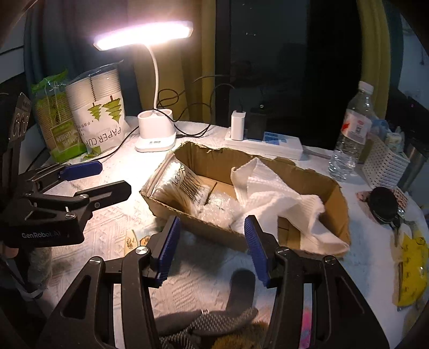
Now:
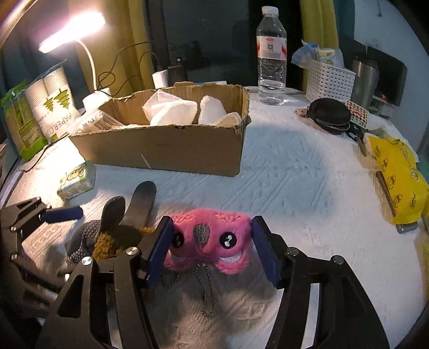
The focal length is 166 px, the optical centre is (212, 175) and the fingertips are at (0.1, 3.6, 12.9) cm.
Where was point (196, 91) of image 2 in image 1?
[295, 173]
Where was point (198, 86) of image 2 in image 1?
[299, 169]
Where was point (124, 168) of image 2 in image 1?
[212, 245]
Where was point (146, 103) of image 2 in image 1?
[238, 168]
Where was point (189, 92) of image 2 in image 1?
[288, 172]
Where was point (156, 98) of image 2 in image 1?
[251, 167]
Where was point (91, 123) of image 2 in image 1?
[176, 186]
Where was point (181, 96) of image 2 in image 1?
[280, 174]
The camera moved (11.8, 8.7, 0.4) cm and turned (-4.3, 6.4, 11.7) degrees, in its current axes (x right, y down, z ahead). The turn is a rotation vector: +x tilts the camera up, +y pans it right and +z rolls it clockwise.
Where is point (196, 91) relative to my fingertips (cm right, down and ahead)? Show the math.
In image 1: (295, 173)
Lens distortion: too large to triangulate
Depth by eye ≈ 23.0 cm
Right of the camera ≈ -2.5 cm
Down from the camera ≈ -13.0 cm
Offset = (right, down, depth) - fingertips = (-2.5, -13.0, 23.0) - (0.1, 3.6, 12.9) = (-2.6, -16.6, 10.1) cm
Between the fingers? no
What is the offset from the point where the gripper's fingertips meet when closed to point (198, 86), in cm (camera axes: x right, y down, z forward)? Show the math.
In image 1: (299, 169)
Lens distortion: too large to triangulate
Depth by eye ≈ 22.5 cm
Right of the camera ≈ -2.0 cm
Down from the camera ≈ -13.5 cm
Offset = (right, down, depth) - fingertips = (-2.0, -13.5, 22.5) - (0.1, 3.6, 12.9) = (-2.1, -17.1, 9.6) cm
Between the fingers? no
